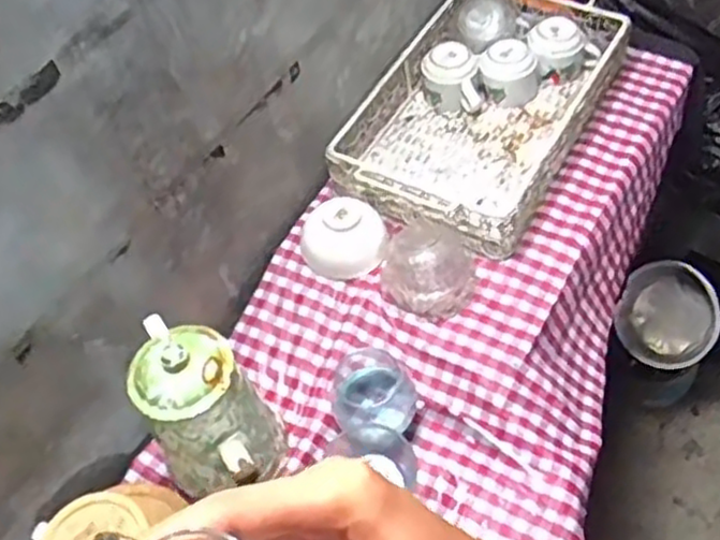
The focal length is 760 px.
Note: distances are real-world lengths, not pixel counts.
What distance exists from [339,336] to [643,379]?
3.084 ft

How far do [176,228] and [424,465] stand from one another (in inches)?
14.52

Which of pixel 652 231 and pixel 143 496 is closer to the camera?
pixel 143 496

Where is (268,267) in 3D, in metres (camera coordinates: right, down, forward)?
(-0.115, -0.002, 0.974)

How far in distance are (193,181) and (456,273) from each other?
31.5 cm

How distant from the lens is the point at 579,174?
988 millimetres

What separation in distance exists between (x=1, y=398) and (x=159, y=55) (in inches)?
13.32

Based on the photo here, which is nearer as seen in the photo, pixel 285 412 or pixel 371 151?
pixel 285 412

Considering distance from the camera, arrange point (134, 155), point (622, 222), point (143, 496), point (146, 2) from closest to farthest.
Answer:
point (146, 2)
point (134, 155)
point (143, 496)
point (622, 222)

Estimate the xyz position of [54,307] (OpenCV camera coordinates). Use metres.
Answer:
(-0.275, 0.034, 0.700)

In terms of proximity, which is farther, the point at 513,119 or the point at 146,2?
the point at 513,119

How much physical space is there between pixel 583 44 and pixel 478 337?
0.488 metres

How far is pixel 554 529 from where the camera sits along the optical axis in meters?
0.768

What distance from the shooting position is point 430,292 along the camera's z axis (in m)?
0.868

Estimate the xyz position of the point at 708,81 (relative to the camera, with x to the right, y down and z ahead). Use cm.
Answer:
(53.5, -28.9, 114.1)

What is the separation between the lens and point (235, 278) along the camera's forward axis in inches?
37.70

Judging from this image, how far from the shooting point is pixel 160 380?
683 millimetres

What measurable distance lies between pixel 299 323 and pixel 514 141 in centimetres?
39.3

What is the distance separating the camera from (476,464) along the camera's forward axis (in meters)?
0.816

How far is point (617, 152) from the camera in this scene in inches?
39.94

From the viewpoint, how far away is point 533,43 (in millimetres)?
1083

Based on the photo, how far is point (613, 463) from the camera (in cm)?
149.6

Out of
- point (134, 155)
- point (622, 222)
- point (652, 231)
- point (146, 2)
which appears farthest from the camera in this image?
point (652, 231)
